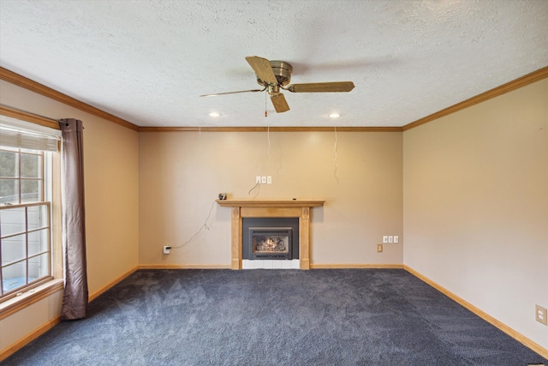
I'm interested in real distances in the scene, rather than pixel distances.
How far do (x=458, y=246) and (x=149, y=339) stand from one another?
134 inches

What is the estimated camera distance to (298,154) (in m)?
3.62

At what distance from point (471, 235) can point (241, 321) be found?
263 centimetres

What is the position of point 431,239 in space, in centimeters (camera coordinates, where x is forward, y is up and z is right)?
(303, -77, 215)

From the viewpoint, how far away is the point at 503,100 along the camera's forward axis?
2.06 m

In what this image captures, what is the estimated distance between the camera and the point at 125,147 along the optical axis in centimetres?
324

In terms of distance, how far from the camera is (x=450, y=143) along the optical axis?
2672mm

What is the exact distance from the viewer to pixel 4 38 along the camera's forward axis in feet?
4.39

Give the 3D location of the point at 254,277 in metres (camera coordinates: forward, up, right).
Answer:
(3.26, -1.39, -0.28)

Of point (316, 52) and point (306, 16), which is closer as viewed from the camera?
point (306, 16)

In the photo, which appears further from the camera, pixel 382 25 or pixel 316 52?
pixel 316 52

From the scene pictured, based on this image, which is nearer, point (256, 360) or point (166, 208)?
point (256, 360)

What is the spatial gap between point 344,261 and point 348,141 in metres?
1.94

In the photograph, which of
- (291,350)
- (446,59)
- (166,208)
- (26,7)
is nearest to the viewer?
(26,7)

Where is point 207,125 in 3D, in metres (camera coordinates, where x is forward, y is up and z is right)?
(3.46, 0.90, -1.04)

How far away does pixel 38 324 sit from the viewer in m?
2.02

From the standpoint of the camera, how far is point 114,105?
8.25 ft

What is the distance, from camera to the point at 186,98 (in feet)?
7.57

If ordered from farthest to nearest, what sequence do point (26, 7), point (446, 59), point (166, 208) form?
point (166, 208), point (446, 59), point (26, 7)

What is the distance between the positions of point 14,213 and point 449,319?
4.29 m

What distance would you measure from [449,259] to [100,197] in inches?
173

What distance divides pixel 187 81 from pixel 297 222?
254 centimetres

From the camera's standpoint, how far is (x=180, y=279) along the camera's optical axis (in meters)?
3.20
